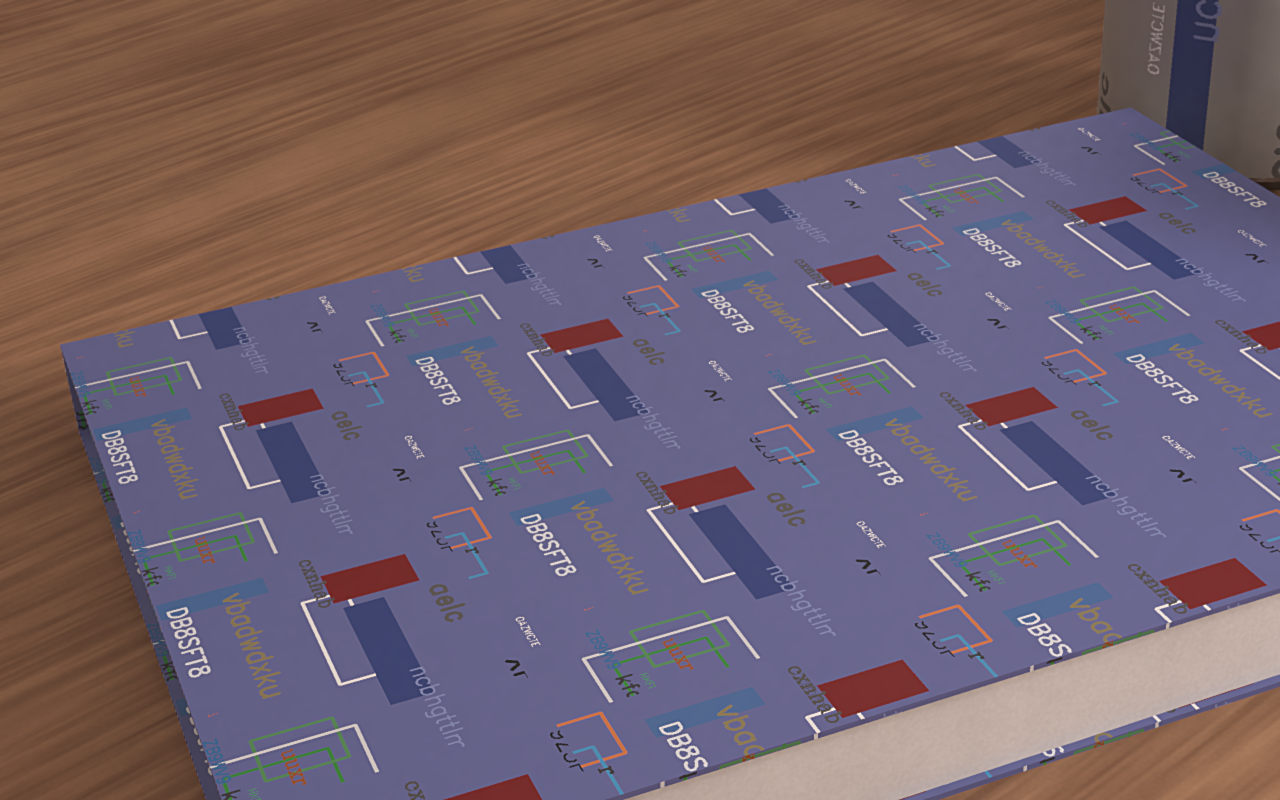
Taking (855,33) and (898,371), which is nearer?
(898,371)

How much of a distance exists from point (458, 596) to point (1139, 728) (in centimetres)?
10.4

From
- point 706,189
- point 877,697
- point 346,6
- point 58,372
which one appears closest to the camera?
point 877,697

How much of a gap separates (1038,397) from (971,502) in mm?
35

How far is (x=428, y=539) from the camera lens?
1.071 ft

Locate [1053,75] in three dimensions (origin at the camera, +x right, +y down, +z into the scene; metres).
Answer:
(0.106, -0.083, 0.529)

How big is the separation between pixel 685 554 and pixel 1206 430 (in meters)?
0.093

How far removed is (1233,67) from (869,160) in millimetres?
87

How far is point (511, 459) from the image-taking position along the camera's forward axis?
346 millimetres

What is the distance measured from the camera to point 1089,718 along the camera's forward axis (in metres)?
0.305

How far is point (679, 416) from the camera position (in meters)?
0.355

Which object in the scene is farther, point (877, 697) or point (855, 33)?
point (855, 33)

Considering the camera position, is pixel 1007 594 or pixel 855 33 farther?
pixel 855 33

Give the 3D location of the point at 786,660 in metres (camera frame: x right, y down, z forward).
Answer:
(0.021, 0.037, 0.296)

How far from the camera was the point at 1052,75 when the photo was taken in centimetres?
52.9

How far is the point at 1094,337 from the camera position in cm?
37.2

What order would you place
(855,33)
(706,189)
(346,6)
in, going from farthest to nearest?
(346,6) > (855,33) > (706,189)

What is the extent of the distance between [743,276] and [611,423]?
5.8 cm

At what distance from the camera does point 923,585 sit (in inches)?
12.20

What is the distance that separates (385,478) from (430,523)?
0.016 metres

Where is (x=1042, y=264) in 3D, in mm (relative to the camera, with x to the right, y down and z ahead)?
(78, -26, 397)

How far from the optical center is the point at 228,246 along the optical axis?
46.5 centimetres

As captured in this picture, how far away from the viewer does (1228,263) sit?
39.4 cm
